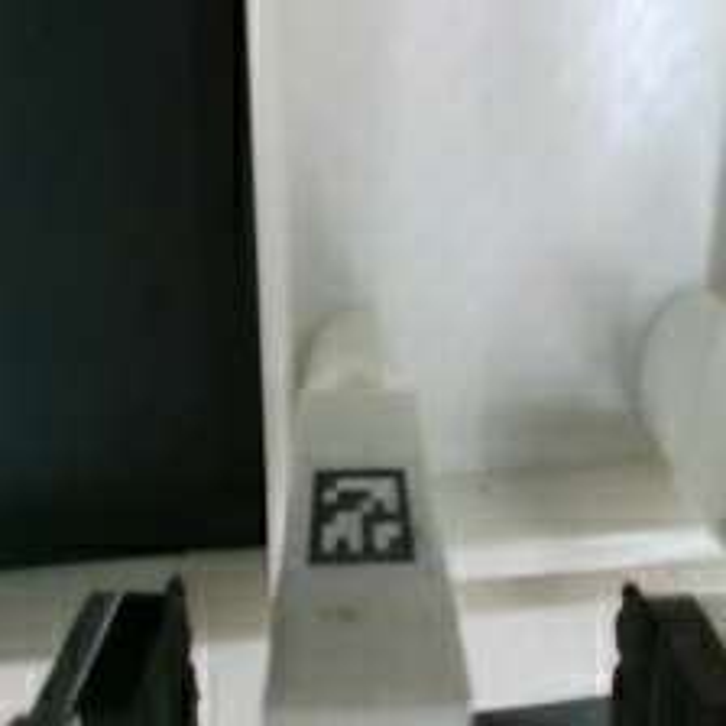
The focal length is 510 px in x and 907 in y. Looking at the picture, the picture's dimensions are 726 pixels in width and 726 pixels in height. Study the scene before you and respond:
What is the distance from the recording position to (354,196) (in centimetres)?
16.2

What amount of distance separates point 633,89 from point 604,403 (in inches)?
2.37

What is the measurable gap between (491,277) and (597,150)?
1.58 inches

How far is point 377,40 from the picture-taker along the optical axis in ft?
0.504

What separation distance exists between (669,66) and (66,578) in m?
0.218

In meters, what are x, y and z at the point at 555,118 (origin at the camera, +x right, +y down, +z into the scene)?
(0.059, -0.042, 0.162)

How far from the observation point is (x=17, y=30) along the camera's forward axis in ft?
0.482

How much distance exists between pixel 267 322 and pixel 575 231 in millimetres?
102

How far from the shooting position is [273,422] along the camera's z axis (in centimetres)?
14.6

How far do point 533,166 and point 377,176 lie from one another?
0.050m

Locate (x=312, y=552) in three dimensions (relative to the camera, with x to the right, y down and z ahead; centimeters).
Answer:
(-1.1, 2.1, 9.7)

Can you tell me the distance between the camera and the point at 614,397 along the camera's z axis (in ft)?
0.596

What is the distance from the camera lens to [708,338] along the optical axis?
15.9 centimetres

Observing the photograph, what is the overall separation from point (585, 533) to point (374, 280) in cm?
8.0

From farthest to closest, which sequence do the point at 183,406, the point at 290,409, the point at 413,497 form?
the point at 183,406, the point at 290,409, the point at 413,497

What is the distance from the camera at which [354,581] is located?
0.304 feet

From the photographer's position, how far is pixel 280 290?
5.48 inches

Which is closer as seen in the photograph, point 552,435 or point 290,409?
point 290,409

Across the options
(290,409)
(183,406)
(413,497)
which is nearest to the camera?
(413,497)

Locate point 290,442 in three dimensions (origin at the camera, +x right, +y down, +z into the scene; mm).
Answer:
(-23, 14, 150)

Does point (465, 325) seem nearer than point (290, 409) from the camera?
No

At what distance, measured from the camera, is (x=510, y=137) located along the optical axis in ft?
0.532
